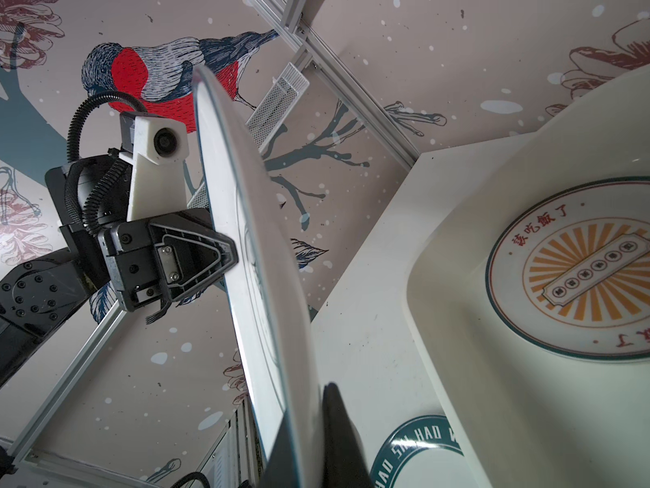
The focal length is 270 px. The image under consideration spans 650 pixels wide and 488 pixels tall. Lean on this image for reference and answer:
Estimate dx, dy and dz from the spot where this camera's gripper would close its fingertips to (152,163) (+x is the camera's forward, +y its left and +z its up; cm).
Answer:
(11.8, 13.3, 10.9)

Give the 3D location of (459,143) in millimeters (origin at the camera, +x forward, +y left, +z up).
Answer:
(603, -291, 203)

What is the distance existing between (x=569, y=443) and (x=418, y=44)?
0.53 meters

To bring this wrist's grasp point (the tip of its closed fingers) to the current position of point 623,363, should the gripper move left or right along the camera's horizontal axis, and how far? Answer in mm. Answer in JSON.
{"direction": "right", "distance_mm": 246}

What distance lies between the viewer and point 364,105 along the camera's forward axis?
0.67 meters

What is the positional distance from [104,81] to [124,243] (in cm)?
51.0

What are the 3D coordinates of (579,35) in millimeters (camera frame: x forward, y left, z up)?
(333, -300, 230)

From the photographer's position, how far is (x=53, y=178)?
24.8 cm

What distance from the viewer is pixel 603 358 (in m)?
0.22

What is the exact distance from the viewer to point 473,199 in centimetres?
34.5

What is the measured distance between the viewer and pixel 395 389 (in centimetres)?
38.3

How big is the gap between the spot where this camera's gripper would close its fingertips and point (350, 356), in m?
0.42

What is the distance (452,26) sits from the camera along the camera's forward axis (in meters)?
0.41

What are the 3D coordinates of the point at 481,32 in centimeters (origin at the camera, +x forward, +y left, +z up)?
(39.5, -22.2, 28.2)

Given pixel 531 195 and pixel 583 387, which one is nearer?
pixel 583 387

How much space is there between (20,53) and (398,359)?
811mm

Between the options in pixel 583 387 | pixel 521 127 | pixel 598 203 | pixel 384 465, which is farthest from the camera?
pixel 521 127

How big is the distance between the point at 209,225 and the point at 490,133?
541mm

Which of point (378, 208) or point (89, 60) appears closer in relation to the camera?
point (89, 60)

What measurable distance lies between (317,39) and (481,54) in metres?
0.34

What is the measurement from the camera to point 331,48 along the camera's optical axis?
603 mm

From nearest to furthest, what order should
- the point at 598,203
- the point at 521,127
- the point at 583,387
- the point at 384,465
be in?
the point at 583,387 → the point at 598,203 → the point at 384,465 → the point at 521,127

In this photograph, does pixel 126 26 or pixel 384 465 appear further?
pixel 126 26

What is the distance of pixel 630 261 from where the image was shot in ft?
0.82

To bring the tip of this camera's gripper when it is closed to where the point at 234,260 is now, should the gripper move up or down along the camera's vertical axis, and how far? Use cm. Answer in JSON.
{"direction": "up", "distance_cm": 3.9}

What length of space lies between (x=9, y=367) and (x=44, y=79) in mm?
508

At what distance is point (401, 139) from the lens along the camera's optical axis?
2.310 ft
